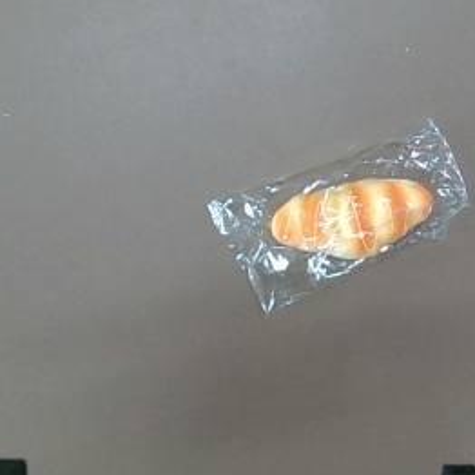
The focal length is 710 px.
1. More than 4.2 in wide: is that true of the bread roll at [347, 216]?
Nope.
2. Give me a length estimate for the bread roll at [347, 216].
Around 13.9 cm.
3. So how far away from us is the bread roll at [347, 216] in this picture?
Around 59.5 cm.
